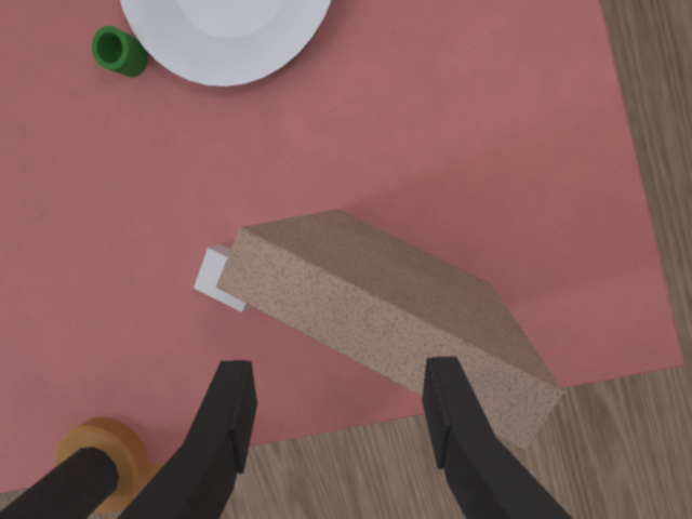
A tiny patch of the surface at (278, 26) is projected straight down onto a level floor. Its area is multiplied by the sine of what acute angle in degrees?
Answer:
67 degrees
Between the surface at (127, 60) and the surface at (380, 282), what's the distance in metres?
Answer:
0.289m
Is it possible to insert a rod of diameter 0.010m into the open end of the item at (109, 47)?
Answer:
Yep
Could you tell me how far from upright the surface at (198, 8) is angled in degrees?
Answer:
90 degrees
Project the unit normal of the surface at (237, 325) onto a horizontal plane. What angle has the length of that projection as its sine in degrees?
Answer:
0 degrees
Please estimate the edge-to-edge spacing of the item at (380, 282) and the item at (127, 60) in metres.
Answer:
0.197m
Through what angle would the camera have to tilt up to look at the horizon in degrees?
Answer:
76 degrees
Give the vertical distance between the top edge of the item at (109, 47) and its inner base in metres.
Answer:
0.020m
